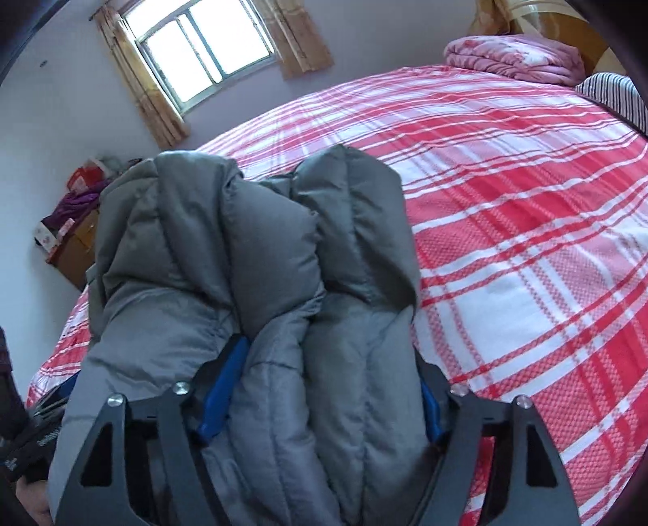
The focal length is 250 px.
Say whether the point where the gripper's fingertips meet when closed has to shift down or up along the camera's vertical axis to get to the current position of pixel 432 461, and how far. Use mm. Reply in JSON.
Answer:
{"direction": "down", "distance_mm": 25}

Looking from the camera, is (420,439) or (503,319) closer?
(420,439)

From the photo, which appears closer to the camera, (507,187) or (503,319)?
(503,319)

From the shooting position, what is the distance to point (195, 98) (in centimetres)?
145.7

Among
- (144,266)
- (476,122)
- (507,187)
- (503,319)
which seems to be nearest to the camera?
(503,319)

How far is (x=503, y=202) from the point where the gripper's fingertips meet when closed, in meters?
0.162

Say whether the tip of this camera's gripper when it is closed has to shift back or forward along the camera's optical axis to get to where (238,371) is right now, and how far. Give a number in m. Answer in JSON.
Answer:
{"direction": "back", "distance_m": 0.033}

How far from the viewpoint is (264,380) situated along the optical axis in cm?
9.1

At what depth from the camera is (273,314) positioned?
0.370 feet

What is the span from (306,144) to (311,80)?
1657mm

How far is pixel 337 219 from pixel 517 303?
0.101 meters

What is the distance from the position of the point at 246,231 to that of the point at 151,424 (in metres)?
0.091

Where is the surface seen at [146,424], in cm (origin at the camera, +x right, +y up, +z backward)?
(-5.8, -5.0, -6.2)

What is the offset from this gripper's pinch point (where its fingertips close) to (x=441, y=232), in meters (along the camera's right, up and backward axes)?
(0.079, 0.066, -0.016)

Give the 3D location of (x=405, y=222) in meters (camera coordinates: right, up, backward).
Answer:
(0.044, 0.028, -0.116)

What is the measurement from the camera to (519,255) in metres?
0.110

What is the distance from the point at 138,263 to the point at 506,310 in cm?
19.6

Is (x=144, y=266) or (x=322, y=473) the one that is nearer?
(x=322, y=473)

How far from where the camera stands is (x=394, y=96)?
0.413 metres

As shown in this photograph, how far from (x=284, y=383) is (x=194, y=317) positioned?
0.191ft

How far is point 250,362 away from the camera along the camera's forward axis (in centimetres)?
10.0

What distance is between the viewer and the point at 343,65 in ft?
4.418

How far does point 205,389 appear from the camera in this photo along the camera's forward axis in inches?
3.00

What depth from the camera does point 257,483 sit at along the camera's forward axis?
0.222 ft

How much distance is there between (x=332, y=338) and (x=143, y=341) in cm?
9.4

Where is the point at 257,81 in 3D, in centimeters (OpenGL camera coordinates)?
(-42.6, 147.0, -141.3)

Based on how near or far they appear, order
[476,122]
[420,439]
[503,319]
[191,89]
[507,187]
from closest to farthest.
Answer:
[420,439], [503,319], [507,187], [476,122], [191,89]
